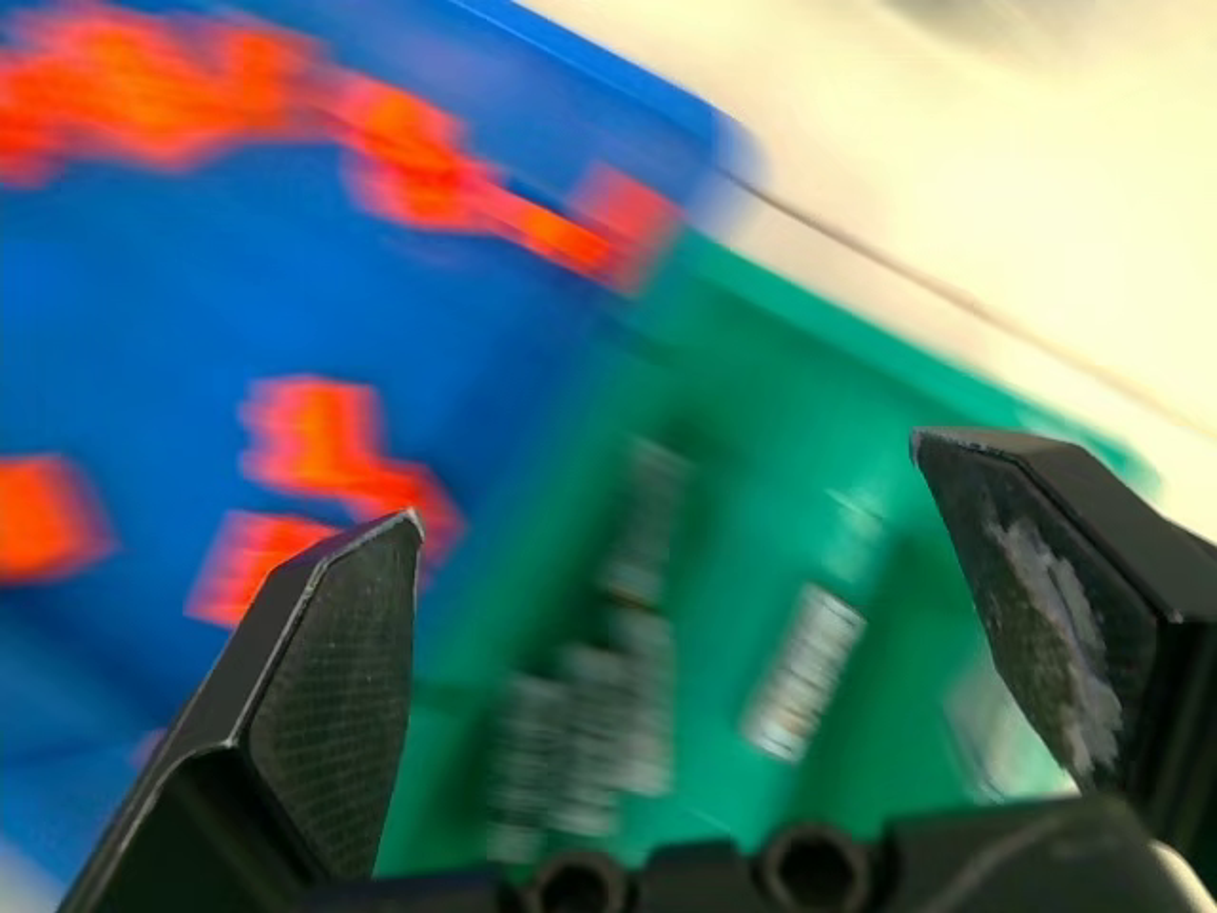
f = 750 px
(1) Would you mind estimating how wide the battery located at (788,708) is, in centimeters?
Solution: I'd say 1.8 cm.
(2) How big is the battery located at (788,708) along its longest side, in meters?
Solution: Probably 0.048 m.
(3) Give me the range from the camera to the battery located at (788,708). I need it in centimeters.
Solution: The camera is 21.3 cm from the battery located at (788,708).
